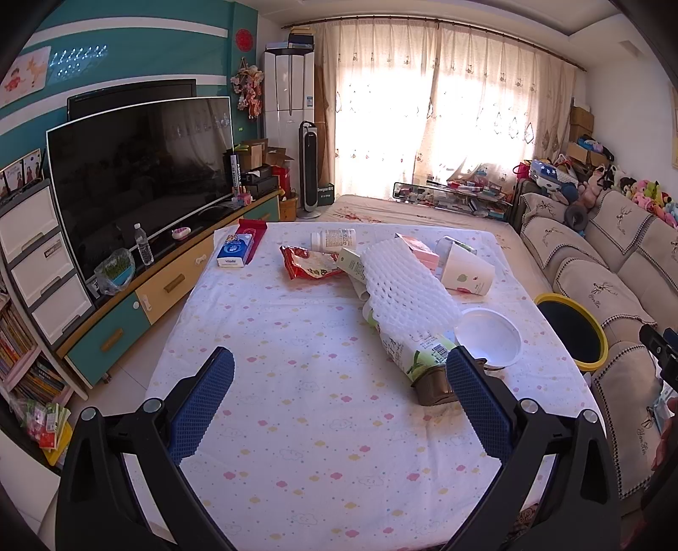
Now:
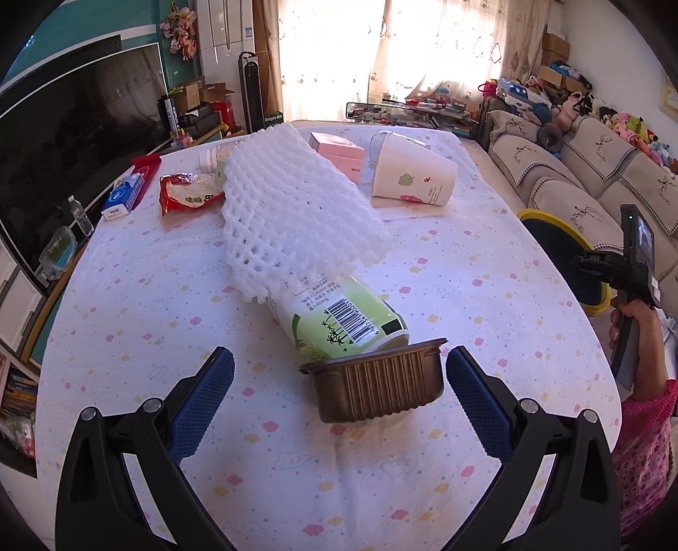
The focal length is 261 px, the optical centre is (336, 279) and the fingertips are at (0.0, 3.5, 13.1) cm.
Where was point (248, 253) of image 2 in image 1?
[391, 317]
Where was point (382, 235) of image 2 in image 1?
[459, 314]
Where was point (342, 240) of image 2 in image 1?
[440, 316]
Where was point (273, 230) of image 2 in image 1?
[401, 306]
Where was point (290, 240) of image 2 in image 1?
[413, 313]
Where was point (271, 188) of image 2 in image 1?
[396, 281]
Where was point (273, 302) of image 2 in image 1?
[403, 345]
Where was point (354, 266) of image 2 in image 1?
[444, 329]
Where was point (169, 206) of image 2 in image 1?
[297, 273]
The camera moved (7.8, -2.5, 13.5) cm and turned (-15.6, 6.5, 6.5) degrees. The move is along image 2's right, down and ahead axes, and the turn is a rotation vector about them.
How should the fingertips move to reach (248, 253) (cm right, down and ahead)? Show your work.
Same point in image 1: (391, 317)
Lens distortion: small
Without the rotation = (391, 317) rotated by (15.6, -6.5, -6.5) degrees = (360, 241)
Disparity in x = 360 − 248 = 112 px
Pixels from centre = 360 − 336 = 24 px
Depth = (focal length × move right − pixels from centre × move ahead) ÷ disparity = (261 × 7.8 − 24 × 13.5) ÷ 112 = (2035.8 − 324) ÷ 112 = 1711.8 ÷ 112 = 15.3 cm
Right of the camera ≈ -5.4 cm
Down from the camera ≈ -1.6 cm
From the fingertips = (right, down, depth) − fingertips = (-5.4, -1.6, 15.3) − (0.0, 3.5, 13.1) = (-5.4, -5.1, 2.2) cm
Between the fingers? no
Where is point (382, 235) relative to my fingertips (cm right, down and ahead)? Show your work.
Same point in image 1: (459, 314)
Lens distortion: too large to triangulate
Estimated depth ≈ 13.8 cm
Right of the camera = (x − centre x) × depth ÷ focal length = (382 − 336) × 13.8 ÷ 261 = 2.4 cm
Down from the camera = (y − centre y) × depth ÷ focal length = (235 − 279) × 13.8 ÷ 261 = -2.3 cm
From the fingertips = (right, down, depth) − fingertips = (2.4, -2.3, 13.8) − (0.0, 3.5, 13.1) = (2.4, -5.8, 0.7) cm
Between the fingers? no
